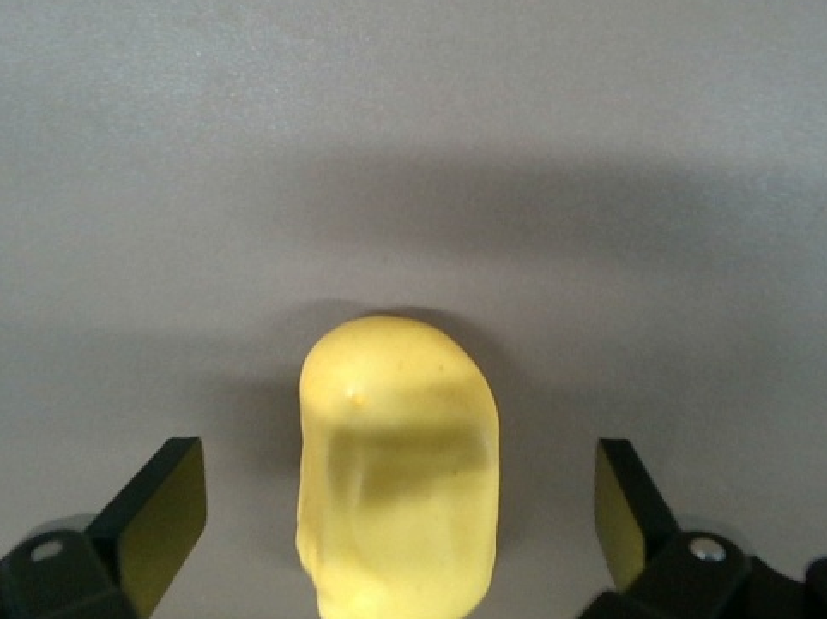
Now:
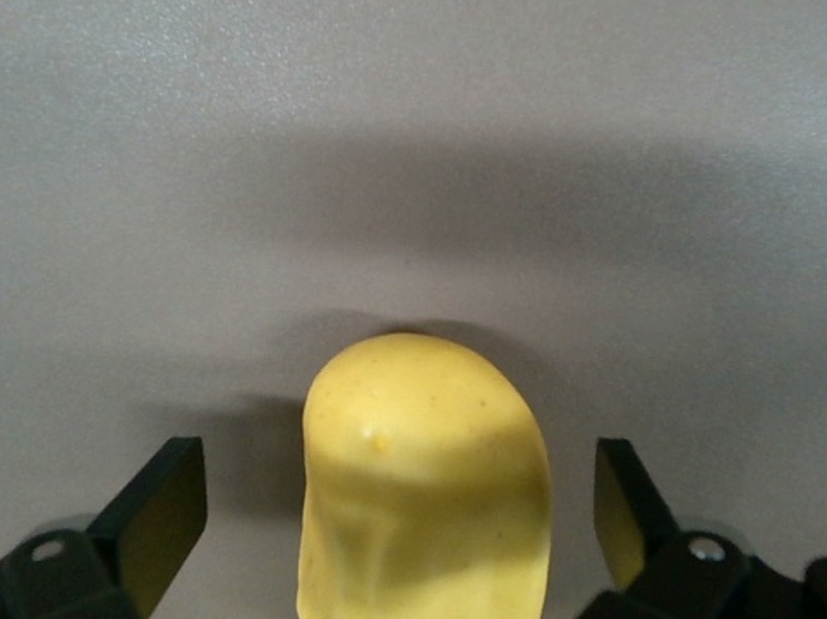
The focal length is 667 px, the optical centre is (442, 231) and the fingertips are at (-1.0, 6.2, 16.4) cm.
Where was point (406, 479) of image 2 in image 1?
[380, 431]
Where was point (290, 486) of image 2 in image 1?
[291, 444]
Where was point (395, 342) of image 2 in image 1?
[372, 321]
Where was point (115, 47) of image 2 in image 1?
[143, 86]
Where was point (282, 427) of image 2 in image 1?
[282, 394]
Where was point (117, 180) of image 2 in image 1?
[145, 195]
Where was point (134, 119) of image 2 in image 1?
[159, 144]
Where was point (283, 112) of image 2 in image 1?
[282, 137]
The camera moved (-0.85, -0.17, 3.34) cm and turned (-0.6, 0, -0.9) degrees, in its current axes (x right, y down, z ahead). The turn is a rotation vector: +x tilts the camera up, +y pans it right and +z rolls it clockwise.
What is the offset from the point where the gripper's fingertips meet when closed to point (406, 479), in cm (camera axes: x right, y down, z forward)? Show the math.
Match in image 1: (380, 431)
Lens distortion: small
Corrected for the turn = (380, 431) rotated by (0.6, 0, 0.9) degrees = (377, 422)
Shift in y = 422 - 479 = -57 px
Pixels from centre = 422 - 231 = 191 px
Depth = (focal length * move down - pixels from centre * move ahead) / shift = (667 * (-0.17) - 191 * 3.34) / (-57) = (-113.39 - 637.94) / (-57) = -751.33 / (-57) = 13.2 cm
Right of the camera = (x - centre x) * depth / focal length = (406 - 442) * 13.2 / 667 = -0.7 cm
Down from the camera = (y - centre y) * depth / focal length = (479 - 231) * 13.2 / 667 = 4.9 cm
From the fingertips = (right, down, depth) - fingertips = (-0.7, 4.9, 13.2) - (-1.0, 6.2, 16.4) = (0.3, -1.3, -3.2) cm
If I closed now, would that point be between the fingertips? maybe
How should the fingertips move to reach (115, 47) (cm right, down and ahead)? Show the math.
Match in image 1: (143, 86)
Lens distortion: small
Corrected for the turn = (143, 86) rotated by (0.6, 0, 0.9) degrees = (145, 74)
Shift in x = 145 - 115 = 30 px
Pixels from centre = 145 - 442 = -297 px
Depth = (focal length * move right - pixels from centre * move ahead) / shift = (667 * (-0.85) - (-297) * 3.34) / 30 = (-566.95 - (-991.98)) / 30 = 425.03 / 30 = 14.2 cm
Right of the camera = (x - centre x) * depth / focal length = (115 - 442) * 14.2 / 667 = -7.0 cm
Down from the camera = (y - centre y) * depth / focal length = (47 - 231) * 14.2 / 667 = -3.9 cm
From the fingertips = (right, down, depth) - fingertips = (-7.0, -3.9, 14.2) - (-1.0, 6.2, 16.4) = (-6.0, -10.1, -2.2) cm
If I closed now, would that point be between the fingertips? no
